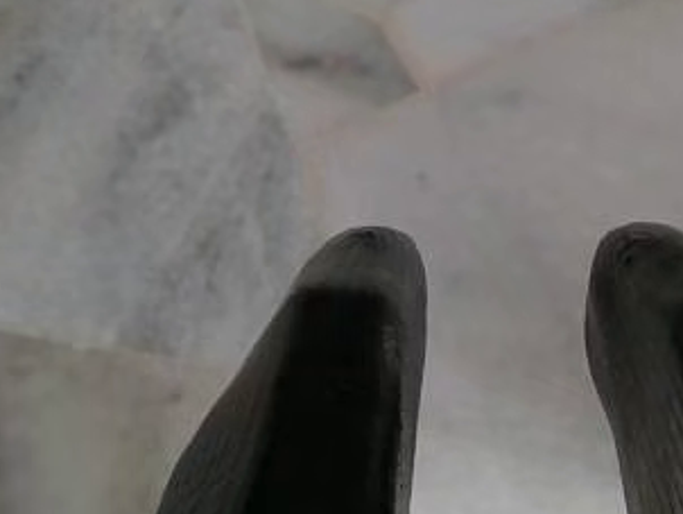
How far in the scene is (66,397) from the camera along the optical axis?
2.491 feet

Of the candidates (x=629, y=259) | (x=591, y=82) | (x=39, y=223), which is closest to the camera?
(x=629, y=259)

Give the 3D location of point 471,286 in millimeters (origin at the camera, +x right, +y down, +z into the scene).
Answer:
(98, 22, 678)

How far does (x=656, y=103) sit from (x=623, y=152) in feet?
0.145

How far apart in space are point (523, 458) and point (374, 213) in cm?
21.3

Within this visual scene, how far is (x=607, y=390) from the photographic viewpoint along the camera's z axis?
9.3cm

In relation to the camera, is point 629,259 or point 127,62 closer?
point 629,259

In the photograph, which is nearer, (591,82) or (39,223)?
(591,82)

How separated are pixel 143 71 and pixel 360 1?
18.1 cm

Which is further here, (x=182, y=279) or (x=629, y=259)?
(x=182, y=279)

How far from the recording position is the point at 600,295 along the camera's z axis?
9.4cm

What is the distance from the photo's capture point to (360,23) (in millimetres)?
690

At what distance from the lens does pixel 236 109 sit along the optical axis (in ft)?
2.348

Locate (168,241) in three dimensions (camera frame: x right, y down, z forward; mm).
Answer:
(-133, -13, 734)

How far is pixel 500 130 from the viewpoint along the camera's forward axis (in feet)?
2.192

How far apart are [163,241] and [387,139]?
0.638ft

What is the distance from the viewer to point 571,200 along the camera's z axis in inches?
25.92

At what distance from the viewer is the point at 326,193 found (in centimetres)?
70.2

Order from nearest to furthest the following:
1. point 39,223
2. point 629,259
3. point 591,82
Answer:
point 629,259, point 591,82, point 39,223

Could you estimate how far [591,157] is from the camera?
654mm

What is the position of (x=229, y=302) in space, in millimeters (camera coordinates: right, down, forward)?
(-84, 34, 724)

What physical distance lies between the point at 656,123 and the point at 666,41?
6.1cm

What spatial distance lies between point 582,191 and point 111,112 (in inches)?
14.65
